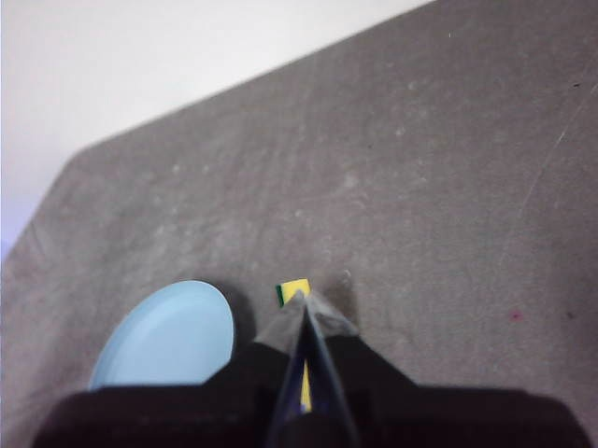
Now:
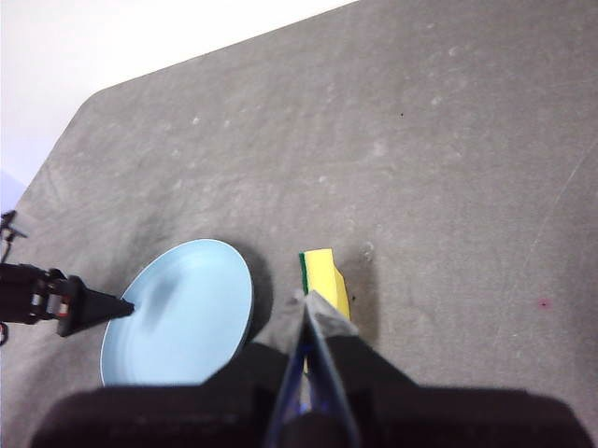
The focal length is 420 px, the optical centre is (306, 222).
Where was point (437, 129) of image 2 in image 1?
[403, 157]
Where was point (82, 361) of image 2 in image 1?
hidden
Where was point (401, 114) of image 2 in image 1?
[368, 146]
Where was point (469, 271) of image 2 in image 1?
[442, 289]
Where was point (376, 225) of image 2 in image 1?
[351, 253]
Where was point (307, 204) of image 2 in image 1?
[285, 239]
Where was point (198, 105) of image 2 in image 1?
[178, 153]
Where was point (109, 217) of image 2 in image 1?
[93, 268]
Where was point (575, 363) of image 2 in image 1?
[550, 371]
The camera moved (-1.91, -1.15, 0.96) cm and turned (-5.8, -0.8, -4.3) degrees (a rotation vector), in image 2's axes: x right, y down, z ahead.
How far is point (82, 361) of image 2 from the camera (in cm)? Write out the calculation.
Match in image 1: hidden, so can't triangulate
Depth by eye ≈ 52.3 cm
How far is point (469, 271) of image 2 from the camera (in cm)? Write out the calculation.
Match in image 1: (442, 289)
Lens distortion: small
Corrected for the turn = (442, 289) rotated by (5.8, 0.8, 4.3) degrees = (443, 256)
Disparity in x = 443 - 469 = -26 px
Pixels from centre = 443 - 306 = 137 px
Depth = (focal length × move right - pixels from centre × move ahead) / disparity = (420 × (-1.91) - 137 × 0.96) / (-26) = (-802.2 - 131.52) / (-26) = -933.72 / (-26) = 35.9 cm
